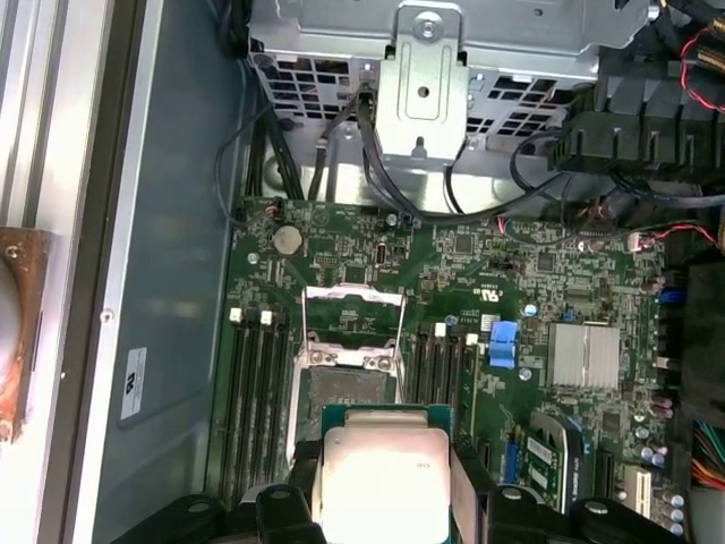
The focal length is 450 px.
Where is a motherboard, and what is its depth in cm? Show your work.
Position in the image: (356, 305)
Opposite edges: (219, 349), (655, 373)
Size in pixels = √((655 − 219)² + (373 − 349)²) = 437 px
Actual size ≈ 30.0 cm
Depth = focal length × actual size / size in pixels = 450 × 30.0 / 437 = 30.9 cm
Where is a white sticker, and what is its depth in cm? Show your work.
Position in the image: (137, 356)
Opposite edges: (130, 416), (137, 349)
Size in pixels = √((137 − 130)² + (416 − 349)²) = 67 px
Actual size ≈ 3.0 cm
Depth = focal length × actual size / size in pixels = 450 × 3.0 / 67 = 20.1 cm
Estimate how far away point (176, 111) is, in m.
0.218
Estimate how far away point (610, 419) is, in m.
0.304
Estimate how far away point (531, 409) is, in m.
0.306
